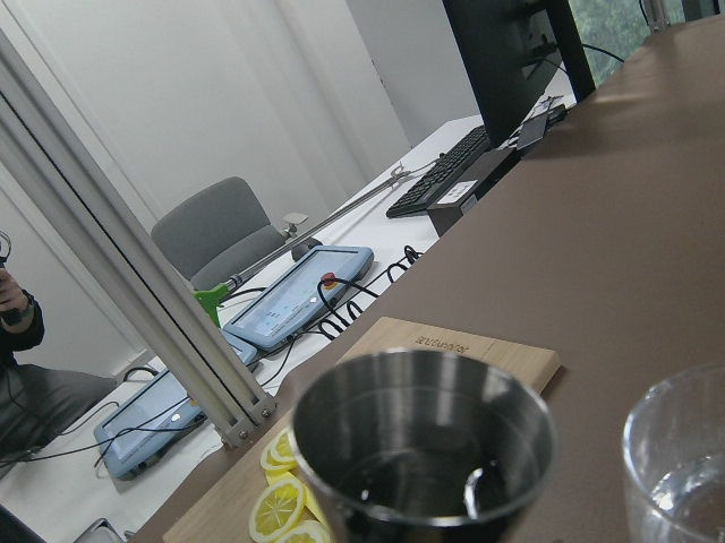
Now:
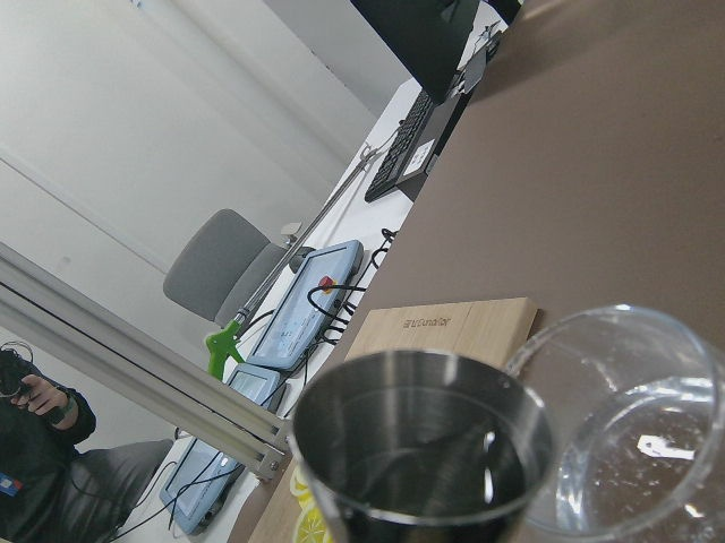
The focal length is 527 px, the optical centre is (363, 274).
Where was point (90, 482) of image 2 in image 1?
[21, 394]
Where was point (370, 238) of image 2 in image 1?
[384, 251]
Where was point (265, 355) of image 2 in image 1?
[245, 328]
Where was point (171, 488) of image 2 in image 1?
[109, 427]
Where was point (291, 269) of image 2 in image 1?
[292, 256]
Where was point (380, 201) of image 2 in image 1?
[401, 221]
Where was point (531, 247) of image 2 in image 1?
[564, 307]
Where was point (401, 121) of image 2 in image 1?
[442, 154]
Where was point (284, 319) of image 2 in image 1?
[273, 300]
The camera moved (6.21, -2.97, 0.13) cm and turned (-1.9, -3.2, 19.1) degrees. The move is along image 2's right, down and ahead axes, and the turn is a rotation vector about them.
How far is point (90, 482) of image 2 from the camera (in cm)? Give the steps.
Same point in image 1: (21, 394)
Lens distortion: small
Without the rotation = (21, 394) rotated by (1.9, 3.2, -19.1) degrees = (116, 469)
Parallax in x = 116 - 90 = 26 px
Pixels from centre = 116 - 363 = -247 px
Depth = (focal length × move right - pixels from centre × move ahead) / parallax = (527 × 6.21 - (-247) × 0.13) / 26 = (3272.67 - (-32.11)) / 26 = 3304.78 / 26 = 127.1 cm
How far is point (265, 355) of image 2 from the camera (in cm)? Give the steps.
Same point in image 1: (245, 328)
Lens distortion: small
Without the rotation = (245, 328) rotated by (1.9, 3.2, -19.1) degrees = (296, 341)
Parallax in x = 296 - 265 = 31 px
Pixels from centre = 296 - 363 = -67 px
Depth = (focal length × move right - pixels from centre × move ahead) / parallax = (527 × 6.21 - (-67) × 0.13) / 31 = (3272.67 - (-8.71)) / 31 = 3281.38 / 31 = 105.9 cm
